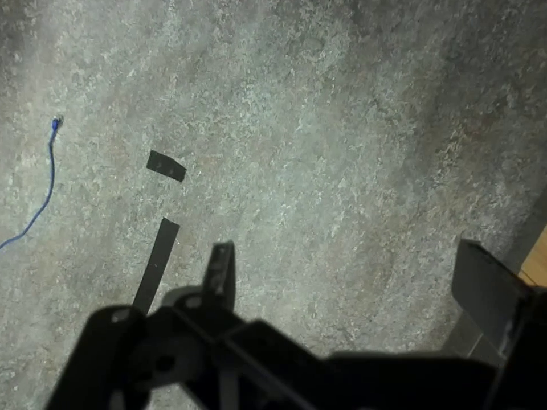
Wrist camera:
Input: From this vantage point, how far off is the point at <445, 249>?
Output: 1.022 m
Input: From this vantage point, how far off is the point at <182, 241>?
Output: 1.117 m
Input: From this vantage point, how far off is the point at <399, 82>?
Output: 0.923 m
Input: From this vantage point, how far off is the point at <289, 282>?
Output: 1.107 m
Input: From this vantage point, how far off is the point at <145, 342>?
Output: 0.108 m
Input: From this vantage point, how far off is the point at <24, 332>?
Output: 1.265 m
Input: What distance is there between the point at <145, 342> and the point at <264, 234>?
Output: 0.971 m
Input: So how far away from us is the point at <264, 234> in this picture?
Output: 1.078 m
